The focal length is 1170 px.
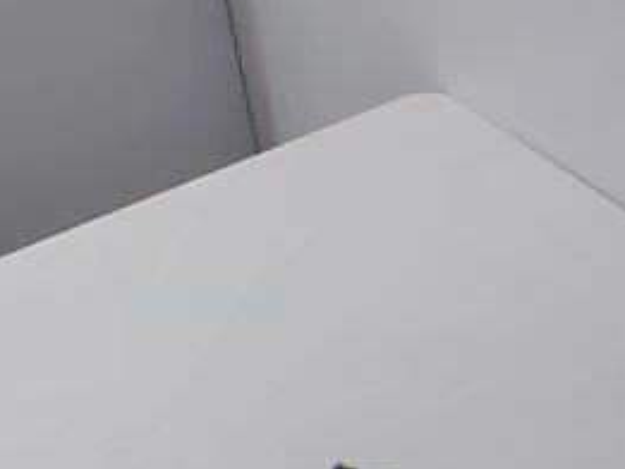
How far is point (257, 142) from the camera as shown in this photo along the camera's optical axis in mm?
1383

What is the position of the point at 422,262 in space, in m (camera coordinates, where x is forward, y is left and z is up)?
(0.775, -0.070, -0.018)

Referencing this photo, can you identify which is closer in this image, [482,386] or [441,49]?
[482,386]

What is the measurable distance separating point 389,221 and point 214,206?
134 mm

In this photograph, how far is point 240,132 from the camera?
1358 mm

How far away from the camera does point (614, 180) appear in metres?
0.77

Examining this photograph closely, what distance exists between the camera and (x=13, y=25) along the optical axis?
3.777ft

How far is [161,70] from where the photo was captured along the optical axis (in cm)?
126.6

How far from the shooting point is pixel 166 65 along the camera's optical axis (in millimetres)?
1267

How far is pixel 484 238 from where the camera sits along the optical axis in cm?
78.7

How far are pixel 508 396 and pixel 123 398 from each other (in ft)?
0.73

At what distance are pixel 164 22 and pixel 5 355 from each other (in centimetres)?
57.2

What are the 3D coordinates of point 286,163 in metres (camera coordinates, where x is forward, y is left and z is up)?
(0.905, 0.020, 0.054)

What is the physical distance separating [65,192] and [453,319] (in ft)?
2.16

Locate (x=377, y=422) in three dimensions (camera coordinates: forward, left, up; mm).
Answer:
(658, -36, -104)

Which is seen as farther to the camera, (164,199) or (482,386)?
(164,199)

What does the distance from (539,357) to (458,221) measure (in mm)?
148

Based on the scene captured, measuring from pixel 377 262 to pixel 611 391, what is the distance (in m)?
0.18

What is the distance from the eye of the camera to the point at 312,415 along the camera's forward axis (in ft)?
2.20

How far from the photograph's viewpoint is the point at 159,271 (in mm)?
810
